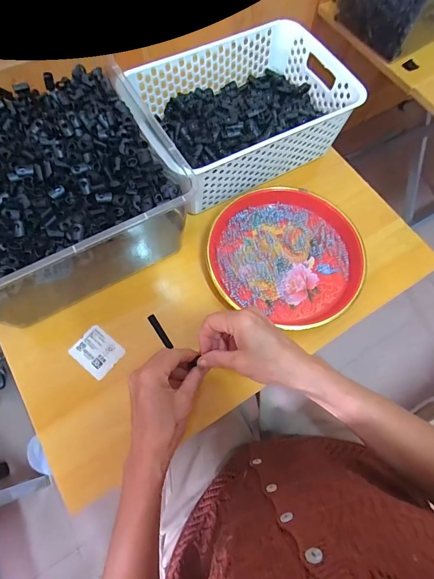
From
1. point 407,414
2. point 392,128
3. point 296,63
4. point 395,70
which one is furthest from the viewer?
point 392,128

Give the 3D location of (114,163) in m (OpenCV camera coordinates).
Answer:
(-0.132, -0.162, 0.424)

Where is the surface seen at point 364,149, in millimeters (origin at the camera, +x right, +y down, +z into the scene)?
(509, -484, 1140)

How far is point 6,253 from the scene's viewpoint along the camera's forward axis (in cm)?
38.6

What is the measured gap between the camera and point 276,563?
0.24 metres

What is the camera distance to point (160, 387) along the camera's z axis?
32.3cm

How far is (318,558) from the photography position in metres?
0.22

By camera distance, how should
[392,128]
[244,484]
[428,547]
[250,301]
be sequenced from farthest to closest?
[392,128], [250,301], [244,484], [428,547]

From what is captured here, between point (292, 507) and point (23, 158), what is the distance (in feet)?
1.62

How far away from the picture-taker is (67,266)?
37.9 centimetres

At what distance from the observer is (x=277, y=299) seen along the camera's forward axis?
0.46 m

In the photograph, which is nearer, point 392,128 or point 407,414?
point 407,414

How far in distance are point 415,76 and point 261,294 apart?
0.58m

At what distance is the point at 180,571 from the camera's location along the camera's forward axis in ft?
1.17

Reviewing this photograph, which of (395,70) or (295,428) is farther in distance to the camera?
(395,70)

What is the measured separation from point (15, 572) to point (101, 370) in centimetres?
67.4

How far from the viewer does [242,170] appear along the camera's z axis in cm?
46.5

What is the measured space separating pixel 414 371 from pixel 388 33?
2.632 feet

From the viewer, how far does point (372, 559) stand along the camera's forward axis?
205mm

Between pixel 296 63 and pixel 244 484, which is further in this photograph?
pixel 296 63

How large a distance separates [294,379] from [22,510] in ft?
2.74

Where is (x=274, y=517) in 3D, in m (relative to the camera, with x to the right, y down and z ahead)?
(0.052, 0.208, 0.300)

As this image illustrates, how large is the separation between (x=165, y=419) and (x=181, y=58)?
496 millimetres
